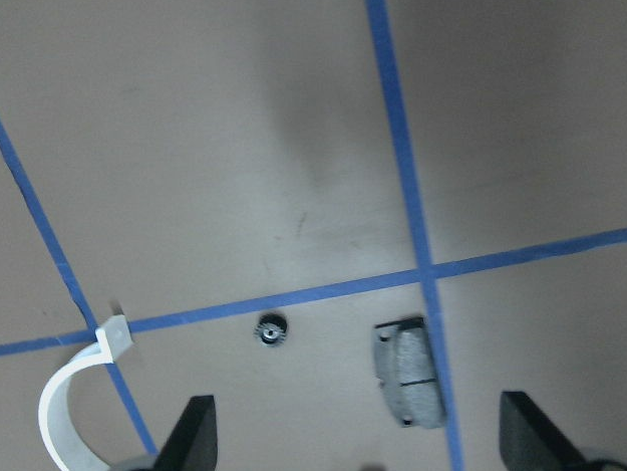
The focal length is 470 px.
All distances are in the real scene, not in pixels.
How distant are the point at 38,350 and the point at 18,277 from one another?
0.062m

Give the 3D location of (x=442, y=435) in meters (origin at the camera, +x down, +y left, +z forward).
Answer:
(0.148, -0.096, 0.344)

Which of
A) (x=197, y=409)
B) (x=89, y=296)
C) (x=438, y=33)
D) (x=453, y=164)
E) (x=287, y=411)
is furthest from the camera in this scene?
(x=287, y=411)

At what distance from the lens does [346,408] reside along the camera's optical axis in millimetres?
343

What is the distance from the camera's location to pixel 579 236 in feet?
0.905

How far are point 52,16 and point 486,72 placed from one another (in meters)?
0.240

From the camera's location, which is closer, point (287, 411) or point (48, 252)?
point (48, 252)

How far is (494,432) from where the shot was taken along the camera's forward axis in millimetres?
338

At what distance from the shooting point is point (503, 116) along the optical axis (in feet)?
0.836

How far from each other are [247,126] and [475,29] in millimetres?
133

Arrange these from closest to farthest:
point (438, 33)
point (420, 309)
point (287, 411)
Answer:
point (438, 33), point (420, 309), point (287, 411)

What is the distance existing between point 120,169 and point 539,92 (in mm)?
247

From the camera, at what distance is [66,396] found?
1.198ft

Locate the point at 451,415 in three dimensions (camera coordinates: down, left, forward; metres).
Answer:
(0.130, -0.100, 0.336)

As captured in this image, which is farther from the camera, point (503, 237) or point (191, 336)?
point (191, 336)

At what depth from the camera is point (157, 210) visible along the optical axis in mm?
298

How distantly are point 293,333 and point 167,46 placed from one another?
0.644ft

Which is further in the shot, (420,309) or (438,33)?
(420,309)

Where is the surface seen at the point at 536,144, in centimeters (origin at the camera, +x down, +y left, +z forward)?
(-5.1, -12.4, 25.8)

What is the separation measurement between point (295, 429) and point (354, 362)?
0.079 m

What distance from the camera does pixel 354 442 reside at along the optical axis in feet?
1.166

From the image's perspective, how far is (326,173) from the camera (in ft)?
0.911

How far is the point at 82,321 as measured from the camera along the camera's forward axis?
1.108 feet
